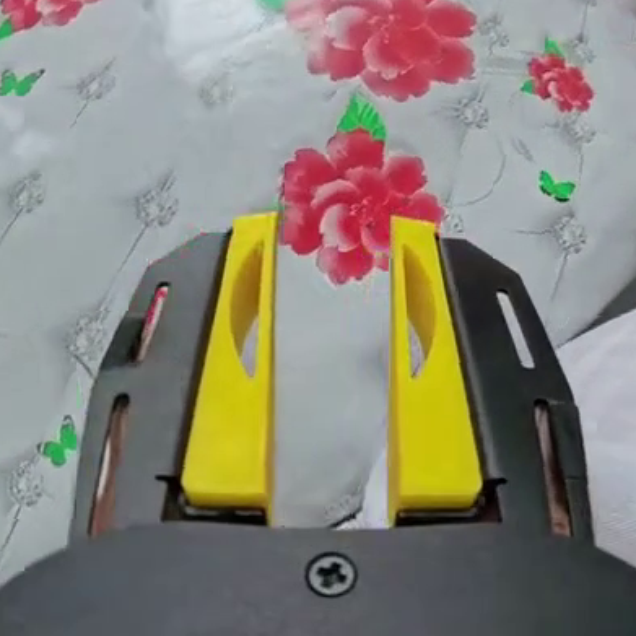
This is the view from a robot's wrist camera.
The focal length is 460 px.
Who is nearer to the camera, pixel x=278, y=189 or pixel x=568, y=2?
pixel x=278, y=189
What is the depth value of pixel x=475, y=103 in cm? Number only.
34.6
Find the distance between pixel x=90, y=513 and the camera. I need it in cm. Number only.
6.6
how far away is pixel x=90, y=513 from pixel x=314, y=314
I need it in cm. Number only.
25.2
At what distance from the camera does pixel x=358, y=215 appear in cm? Number only.
32.7
From the camera, how far is pixel x=256, y=70 in cm? Number only.
33.7
